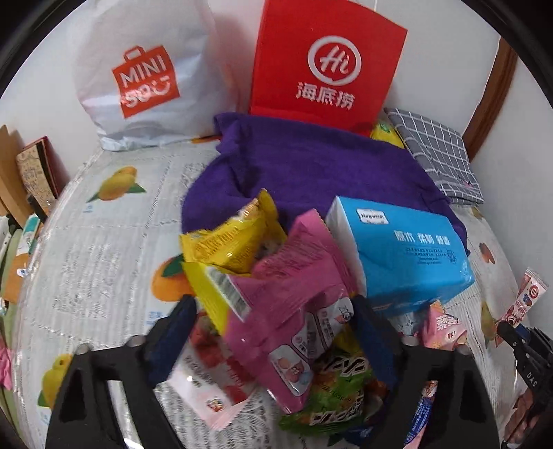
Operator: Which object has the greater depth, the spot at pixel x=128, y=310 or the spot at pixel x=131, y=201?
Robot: The spot at pixel x=131, y=201.
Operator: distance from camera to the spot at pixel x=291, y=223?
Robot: 18.4 cm.
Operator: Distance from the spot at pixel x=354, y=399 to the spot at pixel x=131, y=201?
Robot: 26.8 cm.
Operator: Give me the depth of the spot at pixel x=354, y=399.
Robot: 8.8 cm.
